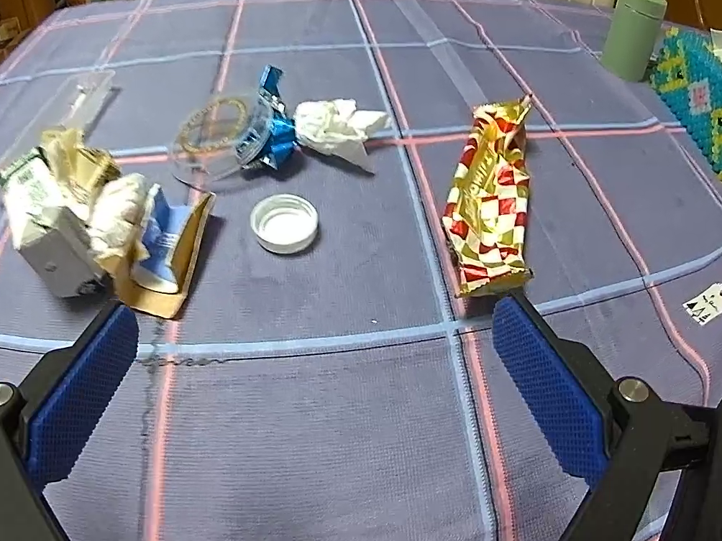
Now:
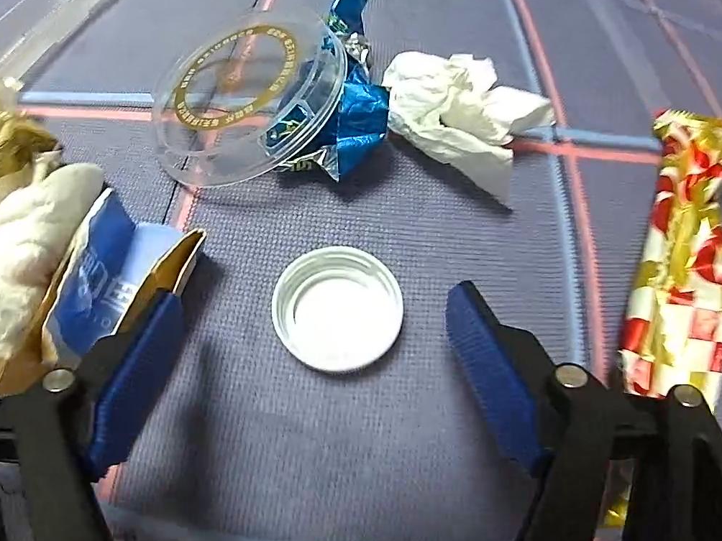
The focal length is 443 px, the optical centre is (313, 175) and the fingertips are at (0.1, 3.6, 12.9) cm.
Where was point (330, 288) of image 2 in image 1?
[280, 218]
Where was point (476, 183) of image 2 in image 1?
[349, 161]
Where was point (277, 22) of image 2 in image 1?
[231, 97]
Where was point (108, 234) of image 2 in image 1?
[160, 206]
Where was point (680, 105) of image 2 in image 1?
[494, 101]
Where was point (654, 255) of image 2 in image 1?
[460, 175]
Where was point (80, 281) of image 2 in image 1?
[152, 222]
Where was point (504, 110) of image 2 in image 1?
[360, 122]
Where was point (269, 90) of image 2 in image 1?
[232, 131]
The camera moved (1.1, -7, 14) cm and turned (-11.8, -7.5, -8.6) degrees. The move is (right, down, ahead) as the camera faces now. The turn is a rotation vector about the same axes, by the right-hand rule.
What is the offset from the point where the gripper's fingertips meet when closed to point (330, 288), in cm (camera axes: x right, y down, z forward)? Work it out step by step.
Match in image 1: (280, 218)
Lens distortion: small
Corrected for the turn = (280, 218) rotated by (11.8, 7.5, 8.6) degrees = (339, 126)
Parallax in y = 126 − 288 = -162 px
Pixels from centre = 126 − 175 = -49 px
Depth = (focal length × move down − pixels from centre × move ahead) / parallax = (443 × (-7) − (-49) × 14) / (-162) = (-3101 − (-686)) / (-162) = -2415 / (-162) = 14.9 cm
Right of the camera = (x − centre x) × depth / focal length = (330 − 313) × 14.9 / 443 = 0.6 cm
Down from the camera = (y − centre y) × depth / focal length = (288 − 175) × 14.9 / 443 = 3.8 cm
Offset = (right, down, depth) − fingertips = (0.6, 3.8, 14.9) − (0.1, 3.6, 12.9) = (0.5, 0.2, 2.0) cm
Would the fingertips close on that exact spot? no
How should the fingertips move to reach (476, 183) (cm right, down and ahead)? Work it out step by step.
Match in image 1: (349, 161)
Lens distortion: small
Corrected for the turn = (349, 161) rotated by (11.8, 7.5, 8.6) degrees = (419, 77)
Parallax in y = 77 − 183 = -106 px
Pixels from centre = 77 − 175 = -98 px
Depth = (focal length × move down − pixels from centre × move ahead) / parallax = (443 × (-7) − (-98) × 14) / (-106) = (-3101 − (-1372)) / (-106) = -1729 / (-106) = 16.3 cm
Right of the camera ≈ 6.3 cm
Down from the camera ≈ 0.3 cm
Offset = (right, down, depth) − fingertips = (6.3, 0.3, 16.3) − (0.1, 3.6, 12.9) = (6.2, -3.3, 3.4) cm
Would the fingertips close on that exact spot? no
